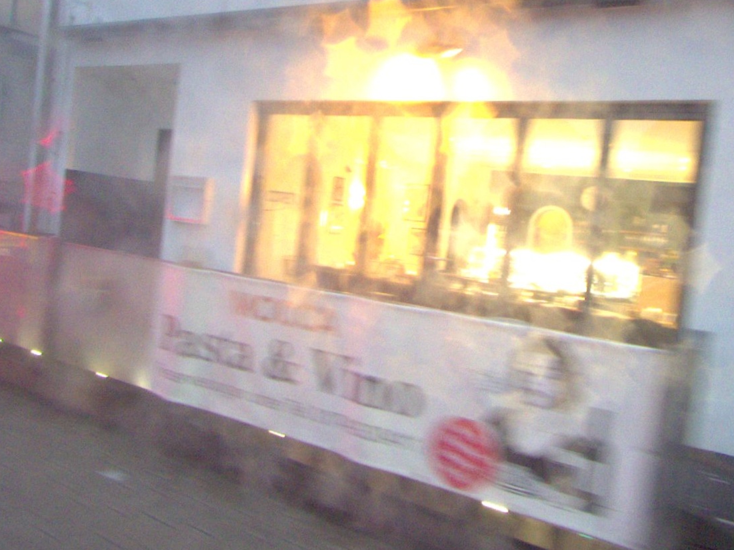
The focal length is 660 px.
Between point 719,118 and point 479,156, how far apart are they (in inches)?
294

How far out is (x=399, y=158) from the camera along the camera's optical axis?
11313mm

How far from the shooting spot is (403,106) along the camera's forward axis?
19.3 feet

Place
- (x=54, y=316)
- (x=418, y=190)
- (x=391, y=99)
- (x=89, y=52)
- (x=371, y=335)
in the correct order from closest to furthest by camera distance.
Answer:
(x=371, y=335) < (x=54, y=316) < (x=391, y=99) < (x=89, y=52) < (x=418, y=190)

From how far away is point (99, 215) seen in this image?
350 inches

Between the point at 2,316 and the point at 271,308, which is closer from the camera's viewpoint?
the point at 271,308

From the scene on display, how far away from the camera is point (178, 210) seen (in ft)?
24.1

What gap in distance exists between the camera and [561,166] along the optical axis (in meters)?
11.8

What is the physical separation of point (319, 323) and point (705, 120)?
316 cm

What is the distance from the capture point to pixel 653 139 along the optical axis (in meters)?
8.23

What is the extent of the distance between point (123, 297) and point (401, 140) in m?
7.21

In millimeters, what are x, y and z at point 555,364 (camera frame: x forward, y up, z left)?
(2785, -368, -802)

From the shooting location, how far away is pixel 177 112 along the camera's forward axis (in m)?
8.88

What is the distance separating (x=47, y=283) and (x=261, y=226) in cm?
253

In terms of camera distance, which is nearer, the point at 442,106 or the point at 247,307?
the point at 247,307

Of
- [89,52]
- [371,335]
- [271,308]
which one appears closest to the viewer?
[371,335]

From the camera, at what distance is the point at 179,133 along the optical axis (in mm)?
7322

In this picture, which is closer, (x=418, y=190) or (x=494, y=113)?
(x=494, y=113)

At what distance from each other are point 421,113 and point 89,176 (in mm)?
5015

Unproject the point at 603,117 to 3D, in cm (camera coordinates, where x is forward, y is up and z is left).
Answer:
(496, 117, -181)

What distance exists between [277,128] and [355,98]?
4.13 feet

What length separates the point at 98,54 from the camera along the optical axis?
8.15 metres

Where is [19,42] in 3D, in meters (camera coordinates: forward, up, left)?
(11.68, 3.92, 6.07)
